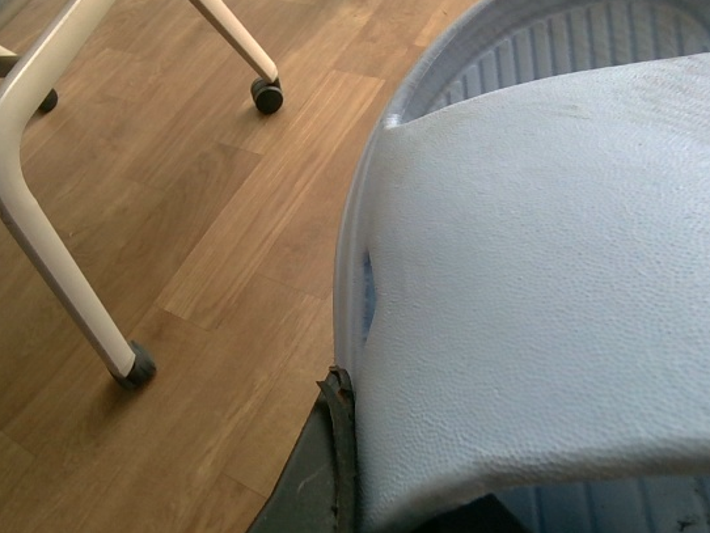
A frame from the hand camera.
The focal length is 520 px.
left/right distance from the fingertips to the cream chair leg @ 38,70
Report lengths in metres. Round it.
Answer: About 0.23 m left, I think.
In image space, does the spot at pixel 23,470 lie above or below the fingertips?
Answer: In the image, the spot at pixel 23,470 is below the fingertips.
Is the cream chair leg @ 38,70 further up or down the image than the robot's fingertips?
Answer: In the image, the cream chair leg @ 38,70 appears further up.
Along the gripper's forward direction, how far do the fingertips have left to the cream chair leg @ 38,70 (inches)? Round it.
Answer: I'd say 15 in.
